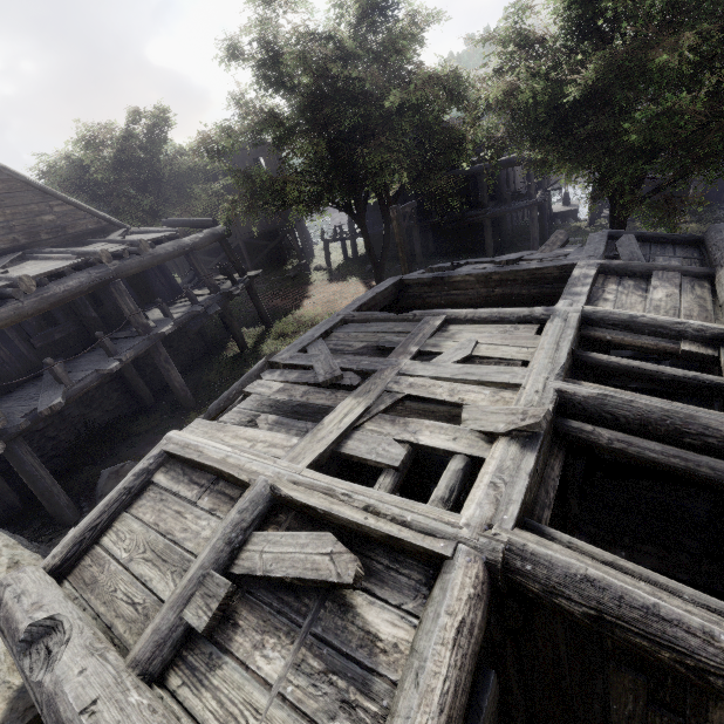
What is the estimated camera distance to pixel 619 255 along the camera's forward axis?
771 centimetres

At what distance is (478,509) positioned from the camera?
308 centimetres

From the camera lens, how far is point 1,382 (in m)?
9.89

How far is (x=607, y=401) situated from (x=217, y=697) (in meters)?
4.46

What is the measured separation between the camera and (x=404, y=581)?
9.69 feet

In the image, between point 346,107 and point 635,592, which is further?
point 346,107

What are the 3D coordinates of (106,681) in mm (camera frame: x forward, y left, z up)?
(2784, 1903, -2372)

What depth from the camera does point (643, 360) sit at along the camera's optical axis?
935 centimetres

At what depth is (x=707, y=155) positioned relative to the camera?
8.68 metres

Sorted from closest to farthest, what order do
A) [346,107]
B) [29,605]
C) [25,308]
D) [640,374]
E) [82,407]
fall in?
[29,605]
[640,374]
[25,308]
[82,407]
[346,107]

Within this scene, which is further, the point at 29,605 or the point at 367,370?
the point at 367,370

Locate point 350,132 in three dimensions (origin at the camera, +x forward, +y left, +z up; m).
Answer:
(14.03, 0.42, 8.57)

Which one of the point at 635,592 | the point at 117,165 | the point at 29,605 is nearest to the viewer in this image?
the point at 635,592

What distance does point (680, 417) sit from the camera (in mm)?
3756

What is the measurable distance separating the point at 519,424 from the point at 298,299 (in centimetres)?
2005

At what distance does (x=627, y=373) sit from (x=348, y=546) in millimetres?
4223

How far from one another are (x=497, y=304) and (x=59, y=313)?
12747mm

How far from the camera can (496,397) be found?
14.9 ft

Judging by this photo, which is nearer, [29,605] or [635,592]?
[635,592]

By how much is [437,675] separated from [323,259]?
98.5 feet

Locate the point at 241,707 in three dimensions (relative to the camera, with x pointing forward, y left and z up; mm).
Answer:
(2685, 862, -2472)

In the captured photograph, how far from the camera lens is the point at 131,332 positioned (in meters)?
12.2

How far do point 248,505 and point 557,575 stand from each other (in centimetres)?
282
